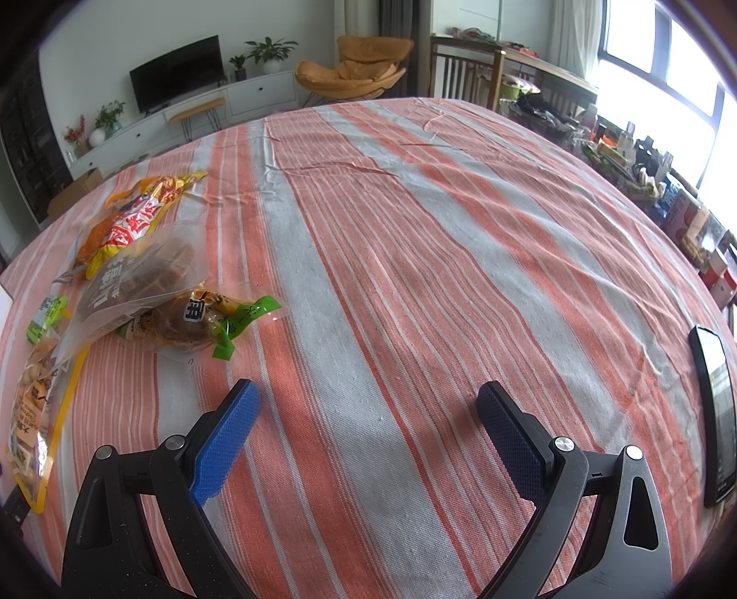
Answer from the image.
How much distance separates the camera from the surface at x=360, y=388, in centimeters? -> Roughly 11.8 cm
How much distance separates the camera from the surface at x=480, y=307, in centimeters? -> Roughly 14.1 cm
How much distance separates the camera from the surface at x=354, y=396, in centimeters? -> Roughly 11.5 cm
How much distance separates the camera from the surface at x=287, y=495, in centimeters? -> Roughly 9.0 cm
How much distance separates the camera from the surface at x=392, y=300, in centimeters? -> Roughly 14.5 cm
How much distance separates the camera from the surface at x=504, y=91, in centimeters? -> Roughly 118.8 cm
